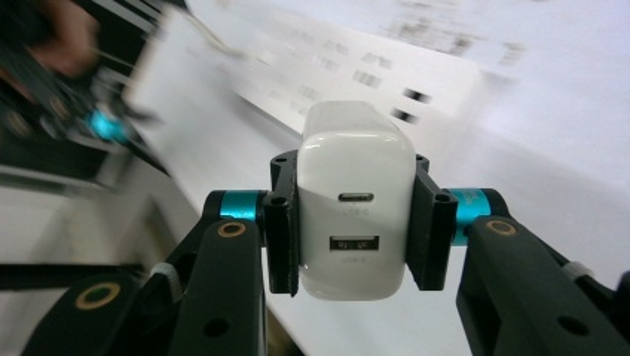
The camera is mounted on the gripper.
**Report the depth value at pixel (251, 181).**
I'd say 307 mm.

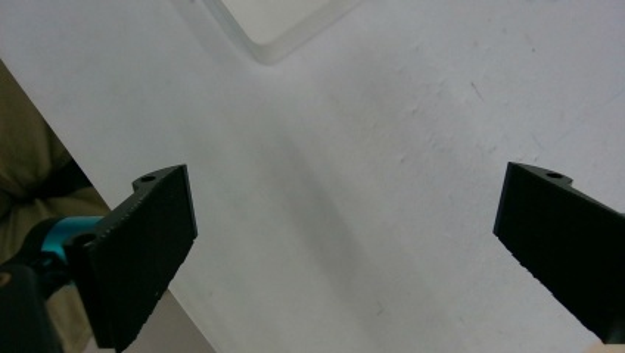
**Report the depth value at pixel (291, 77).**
I'd say 207 mm.

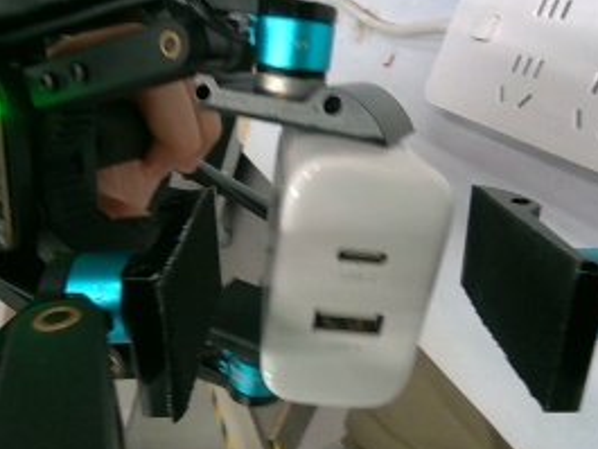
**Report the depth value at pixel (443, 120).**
I'd say 297 mm.

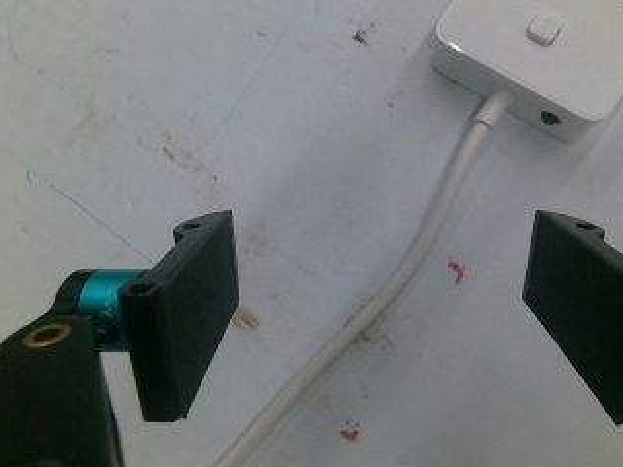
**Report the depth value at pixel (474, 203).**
I'd say 205 mm.

